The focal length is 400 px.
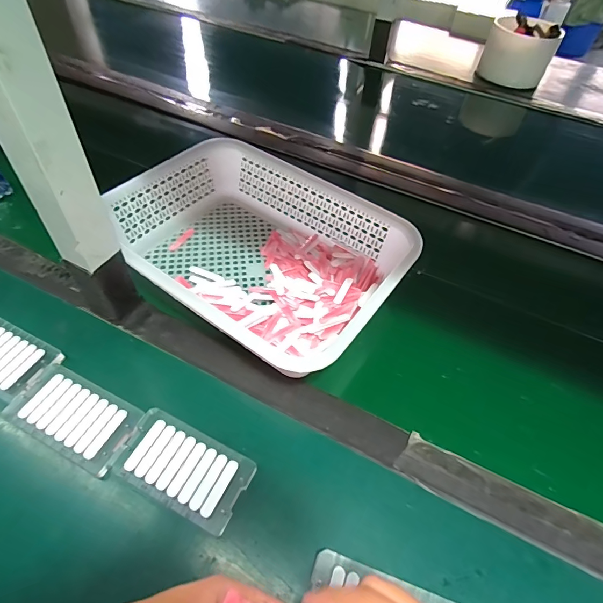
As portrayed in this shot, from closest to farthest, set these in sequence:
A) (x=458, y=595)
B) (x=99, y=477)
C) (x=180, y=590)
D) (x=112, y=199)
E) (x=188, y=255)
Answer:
(x=180, y=590)
(x=458, y=595)
(x=99, y=477)
(x=112, y=199)
(x=188, y=255)

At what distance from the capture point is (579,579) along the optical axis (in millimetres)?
337

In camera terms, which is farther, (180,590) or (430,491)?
(430,491)

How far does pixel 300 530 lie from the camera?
355 mm

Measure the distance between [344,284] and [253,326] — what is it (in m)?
0.127

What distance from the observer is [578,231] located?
624mm

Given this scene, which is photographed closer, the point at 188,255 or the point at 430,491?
the point at 430,491

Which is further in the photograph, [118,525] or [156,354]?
[156,354]

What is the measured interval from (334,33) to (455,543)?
1.679m

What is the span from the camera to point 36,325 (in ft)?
1.531

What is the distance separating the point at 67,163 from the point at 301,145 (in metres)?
0.498

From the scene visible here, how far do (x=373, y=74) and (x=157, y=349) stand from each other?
998 mm

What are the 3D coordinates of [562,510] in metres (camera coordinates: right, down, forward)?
(0.247, 0.198, 0.374)

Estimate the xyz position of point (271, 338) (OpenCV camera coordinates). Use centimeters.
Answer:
(-3.5, 4.3, 45.8)

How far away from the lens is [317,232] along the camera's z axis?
1.924 feet

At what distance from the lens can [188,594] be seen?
258 mm

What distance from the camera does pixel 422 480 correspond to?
37.9cm

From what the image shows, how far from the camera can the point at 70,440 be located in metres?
0.375

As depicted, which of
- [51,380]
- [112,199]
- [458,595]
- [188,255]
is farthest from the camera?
[188,255]

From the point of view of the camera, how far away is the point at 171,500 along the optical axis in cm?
35.0

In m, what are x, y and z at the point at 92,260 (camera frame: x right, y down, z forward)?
(-0.208, -0.040, 0.394)

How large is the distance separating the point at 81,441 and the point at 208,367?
0.452 feet

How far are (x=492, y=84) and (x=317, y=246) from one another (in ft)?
2.600
